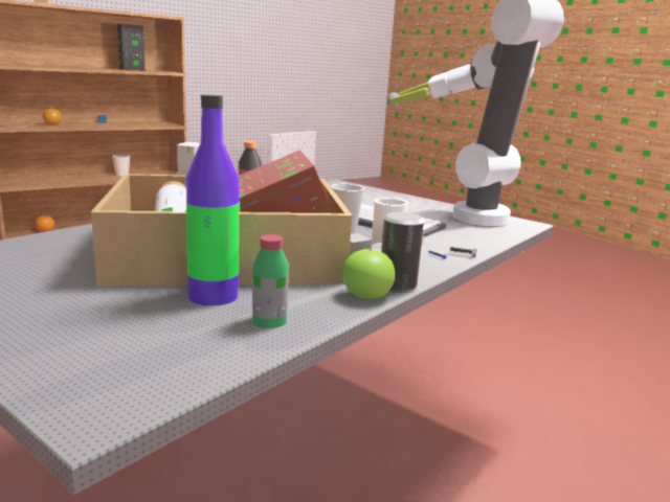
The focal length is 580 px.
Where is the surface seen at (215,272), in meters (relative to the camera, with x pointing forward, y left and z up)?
(0.841, 0.175, -0.031)

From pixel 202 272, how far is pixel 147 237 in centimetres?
12.1

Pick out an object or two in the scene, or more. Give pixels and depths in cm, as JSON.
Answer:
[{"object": "box", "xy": [282, 186], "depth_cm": 94.5}, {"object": "can", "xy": [403, 248], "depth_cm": 92.3}, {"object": "bottle", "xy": [211, 213], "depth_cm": 81.3}]

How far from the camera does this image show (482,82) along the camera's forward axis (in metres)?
1.45

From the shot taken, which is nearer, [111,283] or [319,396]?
[111,283]

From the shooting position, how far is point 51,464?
1.761 ft

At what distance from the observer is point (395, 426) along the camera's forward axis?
1.62 metres

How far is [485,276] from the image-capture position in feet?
9.31

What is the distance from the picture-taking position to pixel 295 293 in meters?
0.92

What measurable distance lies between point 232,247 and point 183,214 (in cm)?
10.6

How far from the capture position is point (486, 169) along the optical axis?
1337 mm

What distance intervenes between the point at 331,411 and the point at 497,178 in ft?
2.65

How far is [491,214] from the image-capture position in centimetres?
137.1

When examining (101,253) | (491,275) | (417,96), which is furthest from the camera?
(491,275)

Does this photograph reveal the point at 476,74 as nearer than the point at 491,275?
Yes

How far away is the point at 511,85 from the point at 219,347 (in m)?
0.91

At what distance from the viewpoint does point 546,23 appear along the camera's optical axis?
4.015 ft

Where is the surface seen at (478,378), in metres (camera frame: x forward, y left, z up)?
(1.897, -0.473, -0.418)
